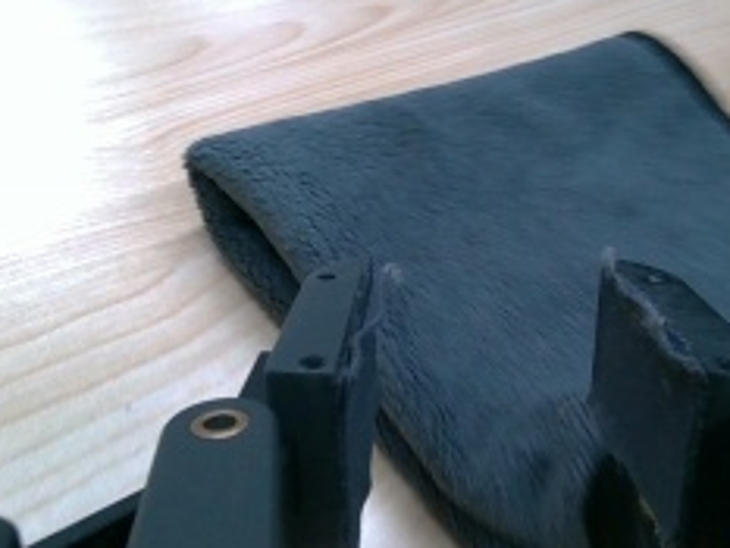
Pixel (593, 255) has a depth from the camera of 18.8 centimetres.
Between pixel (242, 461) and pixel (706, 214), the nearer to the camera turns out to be pixel (242, 461).
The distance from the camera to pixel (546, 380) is 15.5 centimetres.
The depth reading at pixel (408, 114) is 19.5 centimetres.
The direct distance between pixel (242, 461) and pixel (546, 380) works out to 10.5 centimetres.
